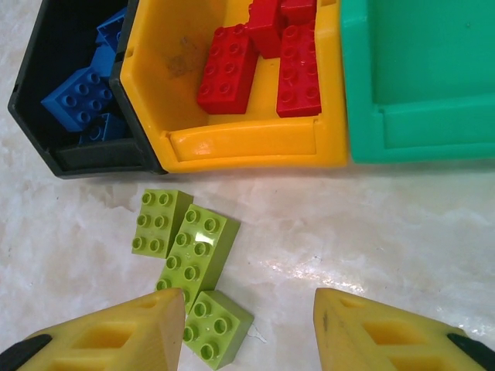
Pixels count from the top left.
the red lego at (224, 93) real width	3.5 cm.
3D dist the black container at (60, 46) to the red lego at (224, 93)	16.0 cm.
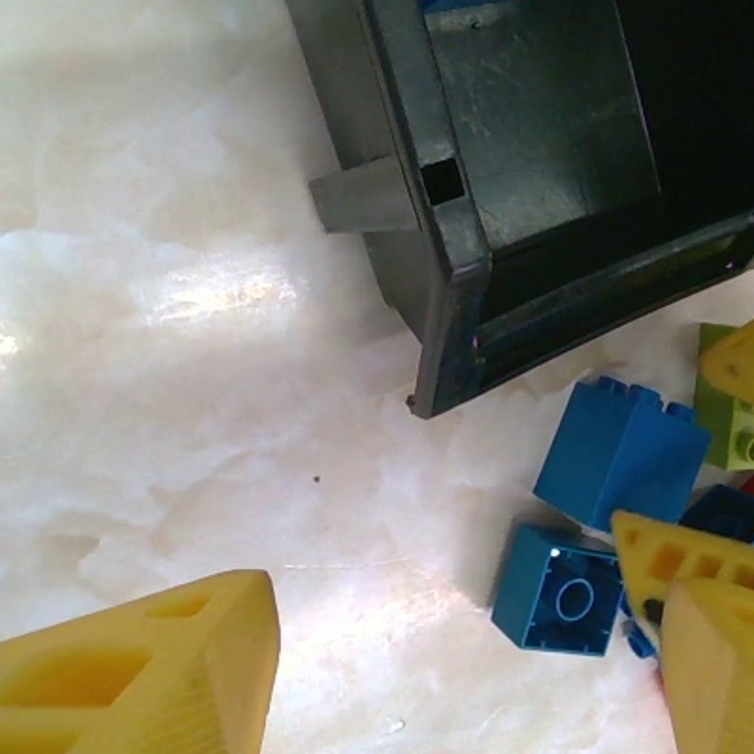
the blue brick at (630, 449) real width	4.3 cm.
